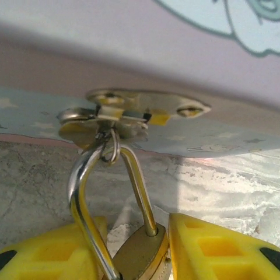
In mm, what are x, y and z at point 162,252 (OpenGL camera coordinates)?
(8, -42, -85)

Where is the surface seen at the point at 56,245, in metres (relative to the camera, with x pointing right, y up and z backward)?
(-0.026, -0.033, -0.070)

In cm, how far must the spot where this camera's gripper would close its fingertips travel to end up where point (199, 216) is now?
4.3

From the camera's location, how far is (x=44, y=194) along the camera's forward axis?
0.086m

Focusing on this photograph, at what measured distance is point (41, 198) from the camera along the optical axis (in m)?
0.086

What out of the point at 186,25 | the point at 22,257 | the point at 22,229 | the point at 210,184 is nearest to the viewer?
the point at 186,25

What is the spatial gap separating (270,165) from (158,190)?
9.1cm

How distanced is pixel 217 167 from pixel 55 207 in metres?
0.089

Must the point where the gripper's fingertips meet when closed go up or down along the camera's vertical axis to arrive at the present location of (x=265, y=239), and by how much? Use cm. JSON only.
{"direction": "down", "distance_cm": 2.6}

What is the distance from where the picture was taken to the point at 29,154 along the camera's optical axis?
8.6 centimetres

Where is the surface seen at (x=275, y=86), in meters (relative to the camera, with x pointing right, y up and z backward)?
(0.023, 0.009, -0.040)

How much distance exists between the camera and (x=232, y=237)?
0.230 feet

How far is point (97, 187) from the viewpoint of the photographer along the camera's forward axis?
0.317 feet

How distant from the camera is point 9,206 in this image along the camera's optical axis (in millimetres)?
80

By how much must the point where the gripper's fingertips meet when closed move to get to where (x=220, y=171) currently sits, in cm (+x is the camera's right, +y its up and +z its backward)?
(4.8, 1.7, -4.0)

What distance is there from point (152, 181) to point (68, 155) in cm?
4.1

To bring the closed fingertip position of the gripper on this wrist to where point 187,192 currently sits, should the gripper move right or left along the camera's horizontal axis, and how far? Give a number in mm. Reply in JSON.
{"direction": "right", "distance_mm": 26}

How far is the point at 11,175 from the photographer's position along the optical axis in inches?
3.23

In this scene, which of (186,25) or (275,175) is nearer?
(186,25)

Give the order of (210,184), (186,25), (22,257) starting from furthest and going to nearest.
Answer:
(210,184)
(22,257)
(186,25)

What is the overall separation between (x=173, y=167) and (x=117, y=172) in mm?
31

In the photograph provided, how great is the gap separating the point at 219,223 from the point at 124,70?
12.1cm

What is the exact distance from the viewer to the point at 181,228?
0.248 feet

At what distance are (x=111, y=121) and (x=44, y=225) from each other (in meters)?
0.061

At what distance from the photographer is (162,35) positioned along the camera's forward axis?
0.031 meters

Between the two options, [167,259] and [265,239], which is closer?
[167,259]
